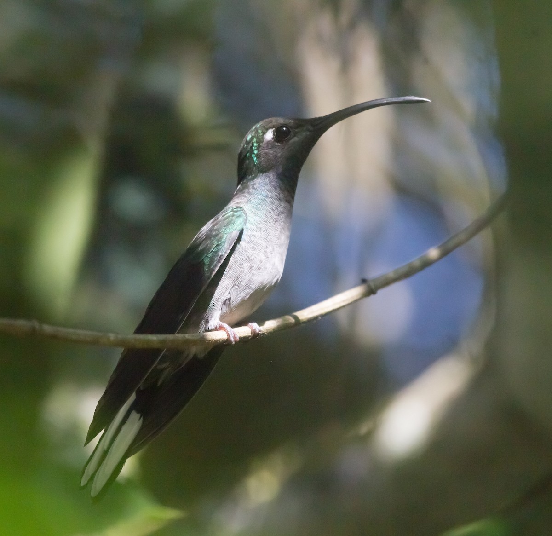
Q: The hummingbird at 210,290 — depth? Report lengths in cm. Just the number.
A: 22.4
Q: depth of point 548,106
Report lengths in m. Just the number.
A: 0.273
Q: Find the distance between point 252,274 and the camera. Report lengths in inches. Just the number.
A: 8.8
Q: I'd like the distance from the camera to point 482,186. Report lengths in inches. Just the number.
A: 12.3
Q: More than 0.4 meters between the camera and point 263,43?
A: No
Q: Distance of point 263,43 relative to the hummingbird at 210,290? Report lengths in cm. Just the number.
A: 13.7
